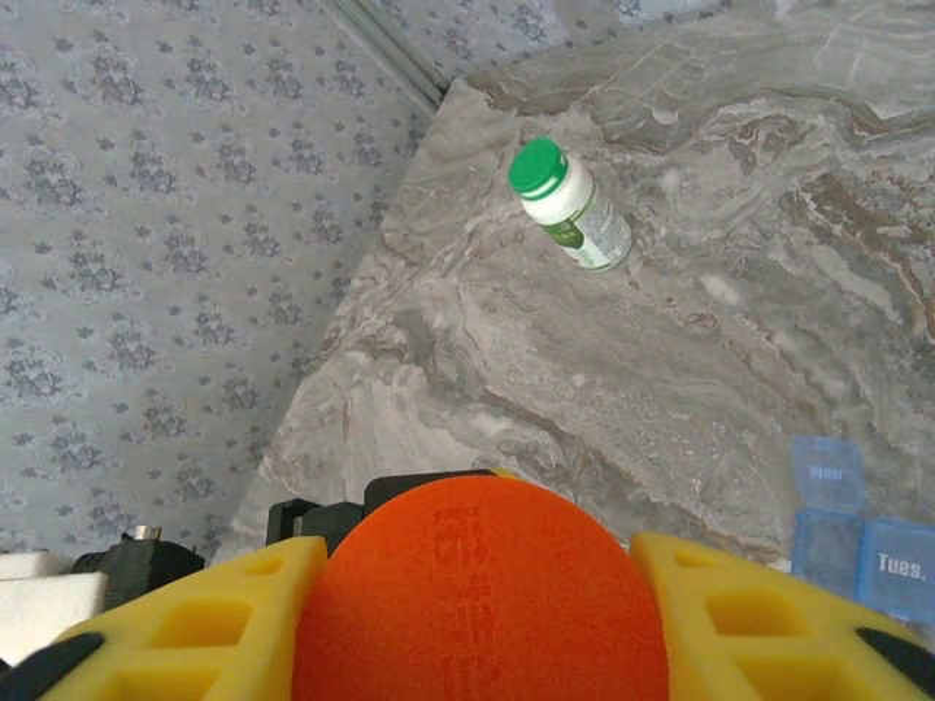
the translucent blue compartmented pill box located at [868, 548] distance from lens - 10.0 inches
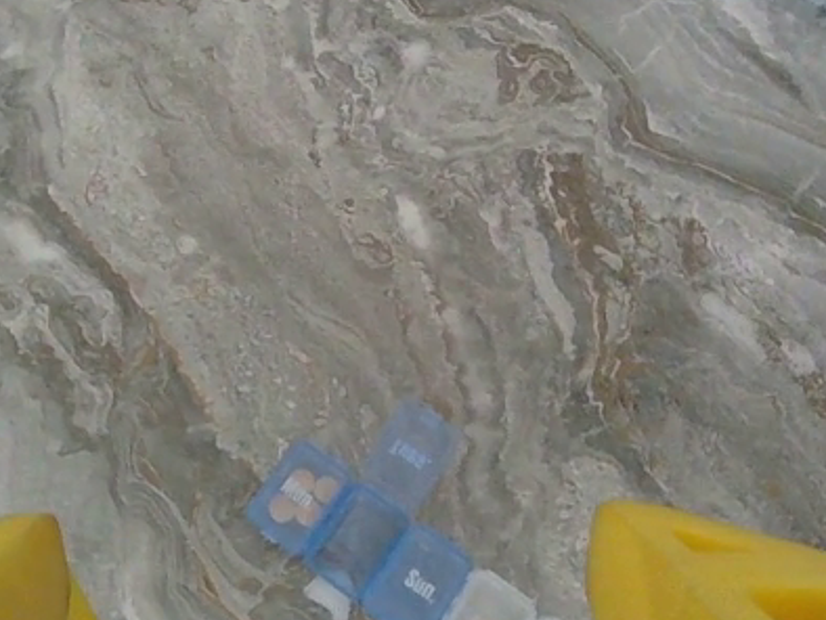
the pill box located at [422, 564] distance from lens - 12.4 inches
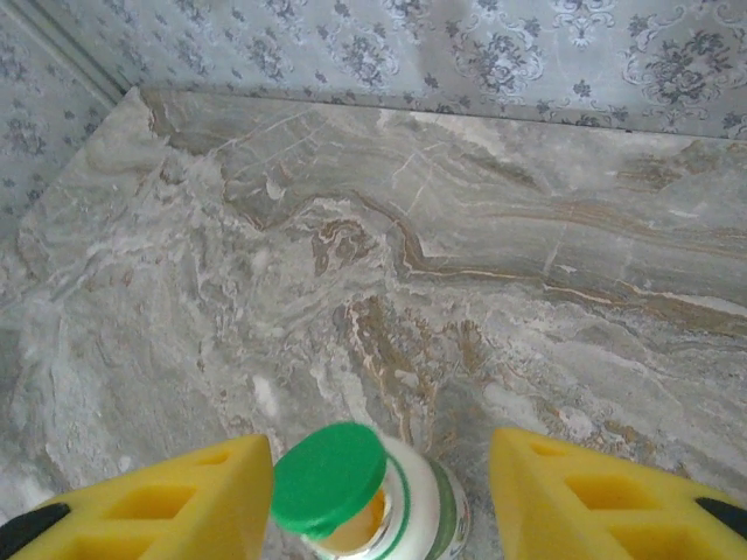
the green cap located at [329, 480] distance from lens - 5.4 inches
